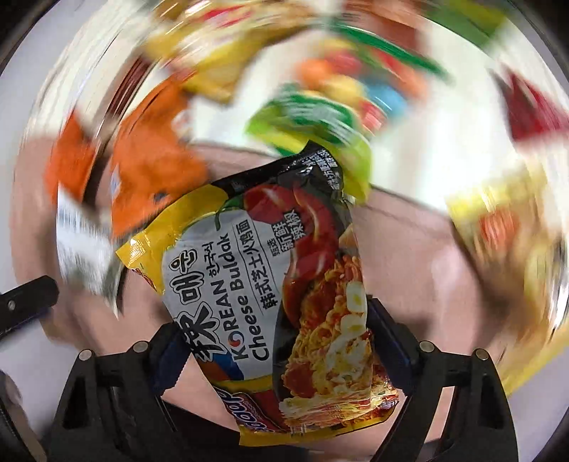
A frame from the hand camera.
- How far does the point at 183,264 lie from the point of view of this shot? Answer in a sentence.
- The distance from the camera to the point at 183,264 is 8.2 centimeters.
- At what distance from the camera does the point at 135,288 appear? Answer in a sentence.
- By my estimate, the point at 135,288 is 13.1 centimeters from the camera.
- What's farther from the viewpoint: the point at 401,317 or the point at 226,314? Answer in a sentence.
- Comparing the point at 226,314 and the point at 401,317, the more distant object is the point at 401,317.
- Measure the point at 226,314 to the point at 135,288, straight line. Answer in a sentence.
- The point at 226,314 and the point at 135,288 are 10.3 centimeters apart.
